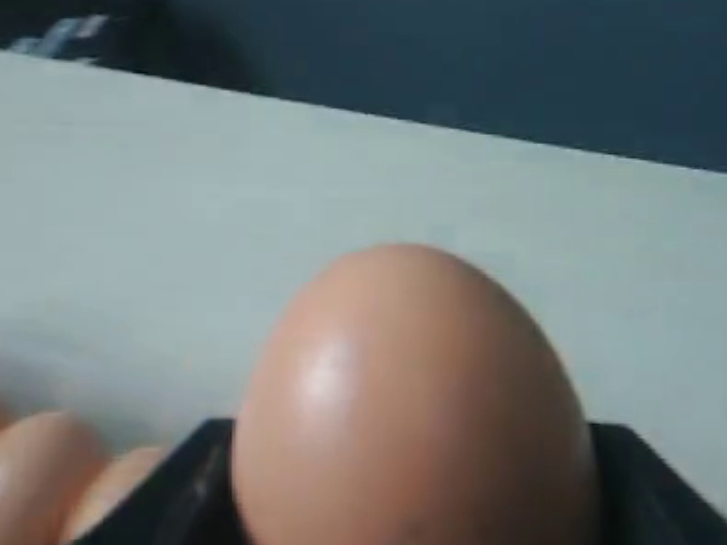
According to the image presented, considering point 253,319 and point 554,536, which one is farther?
point 253,319

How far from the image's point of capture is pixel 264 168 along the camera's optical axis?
45.0 cm

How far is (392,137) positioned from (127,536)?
0.378 m

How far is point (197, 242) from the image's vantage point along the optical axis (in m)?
0.424

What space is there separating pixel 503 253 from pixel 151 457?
0.174 m

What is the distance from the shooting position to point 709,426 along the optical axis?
0.333m

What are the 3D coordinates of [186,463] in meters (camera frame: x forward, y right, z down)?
(0.103, -0.019, 0.021)

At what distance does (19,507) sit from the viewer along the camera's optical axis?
298 mm

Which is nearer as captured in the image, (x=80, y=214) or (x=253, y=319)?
(x=253, y=319)

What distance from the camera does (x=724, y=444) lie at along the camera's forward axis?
1.074 feet

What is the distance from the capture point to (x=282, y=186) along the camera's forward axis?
0.440 metres

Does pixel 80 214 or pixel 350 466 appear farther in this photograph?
pixel 80 214

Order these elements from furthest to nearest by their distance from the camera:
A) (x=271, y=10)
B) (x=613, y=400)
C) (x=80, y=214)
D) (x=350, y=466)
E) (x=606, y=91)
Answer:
(x=271, y=10)
(x=606, y=91)
(x=80, y=214)
(x=613, y=400)
(x=350, y=466)

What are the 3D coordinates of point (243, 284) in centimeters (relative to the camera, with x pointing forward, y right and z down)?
(40.4, -5.2, 0.5)

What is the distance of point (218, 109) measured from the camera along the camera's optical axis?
482 millimetres

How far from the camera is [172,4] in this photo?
0.905 metres

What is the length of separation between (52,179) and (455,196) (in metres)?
0.201

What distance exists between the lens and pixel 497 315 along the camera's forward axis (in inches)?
4.11

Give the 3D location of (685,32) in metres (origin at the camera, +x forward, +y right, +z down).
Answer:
(0.677, 0.246, -0.184)

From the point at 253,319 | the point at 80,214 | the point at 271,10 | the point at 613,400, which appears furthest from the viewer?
the point at 271,10

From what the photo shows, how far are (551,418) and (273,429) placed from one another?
0.101 ft
